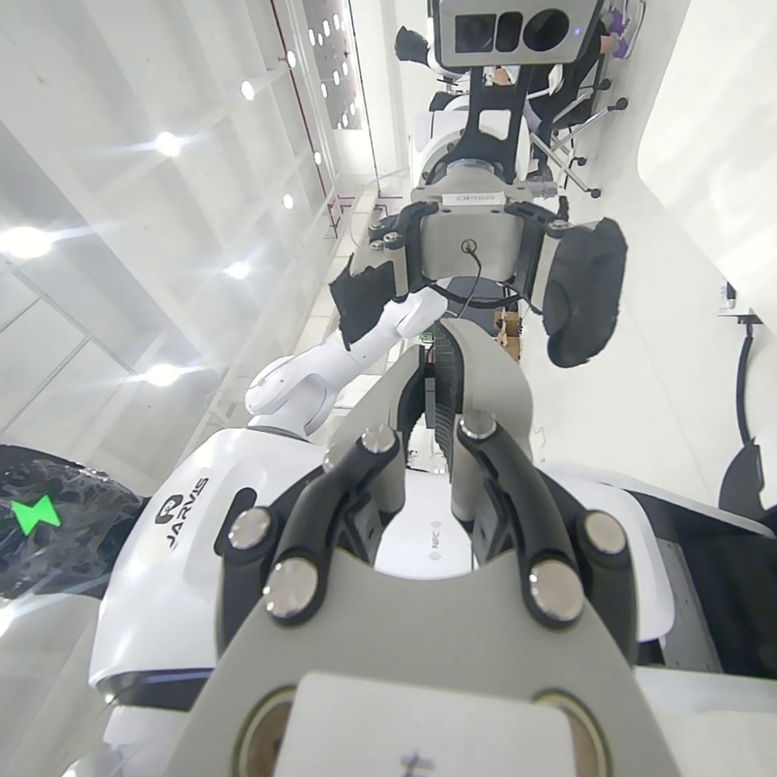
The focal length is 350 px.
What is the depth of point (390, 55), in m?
5.405
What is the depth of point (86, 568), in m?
0.443
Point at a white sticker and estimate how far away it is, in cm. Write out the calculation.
Location: (348, 728)
Edges: (287, 727), (569, 727)
Span in pixels = 569 - 287 = 282 px
Actual span: about 3.6 cm
Depth = focal length * actual span / span in pixels = 350 * 3.6 / 282 = 4.5 cm
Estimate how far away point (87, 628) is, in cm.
342.8
